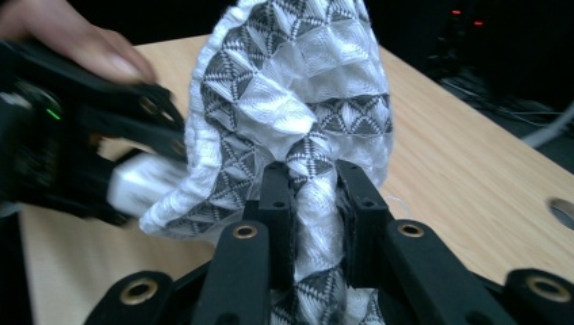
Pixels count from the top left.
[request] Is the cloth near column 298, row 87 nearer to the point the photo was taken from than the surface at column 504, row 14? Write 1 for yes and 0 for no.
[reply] 1
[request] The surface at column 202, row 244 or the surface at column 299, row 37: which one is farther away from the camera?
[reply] the surface at column 202, row 244
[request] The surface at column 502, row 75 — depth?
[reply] about 149.4 cm
